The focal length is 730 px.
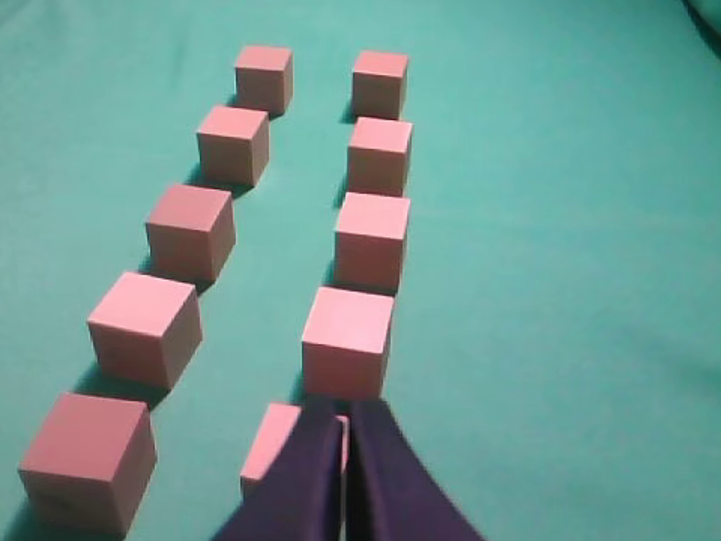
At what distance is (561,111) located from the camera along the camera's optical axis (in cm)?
46.5

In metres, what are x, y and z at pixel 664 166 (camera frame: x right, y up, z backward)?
(0.173, 0.060, -0.423)

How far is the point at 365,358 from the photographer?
26.6cm

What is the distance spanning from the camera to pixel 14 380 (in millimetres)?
279

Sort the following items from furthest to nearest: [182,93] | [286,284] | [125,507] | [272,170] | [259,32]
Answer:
[259,32] > [182,93] > [272,170] > [286,284] > [125,507]

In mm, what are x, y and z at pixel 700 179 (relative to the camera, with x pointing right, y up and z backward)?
(189, 51, -414)

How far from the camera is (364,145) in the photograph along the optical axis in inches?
14.74

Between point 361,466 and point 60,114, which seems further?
point 60,114

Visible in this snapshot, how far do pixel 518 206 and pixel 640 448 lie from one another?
149mm

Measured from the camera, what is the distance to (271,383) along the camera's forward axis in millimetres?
284

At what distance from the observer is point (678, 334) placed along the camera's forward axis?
32.1 centimetres

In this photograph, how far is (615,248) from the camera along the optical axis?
1.189 ft

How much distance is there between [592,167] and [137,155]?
256mm

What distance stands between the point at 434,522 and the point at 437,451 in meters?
0.19

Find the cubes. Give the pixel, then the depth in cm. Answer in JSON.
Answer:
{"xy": [346, 341], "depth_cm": 26.6}

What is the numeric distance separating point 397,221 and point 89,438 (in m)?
0.15

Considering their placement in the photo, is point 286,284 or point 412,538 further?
point 286,284

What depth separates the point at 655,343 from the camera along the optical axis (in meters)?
0.32
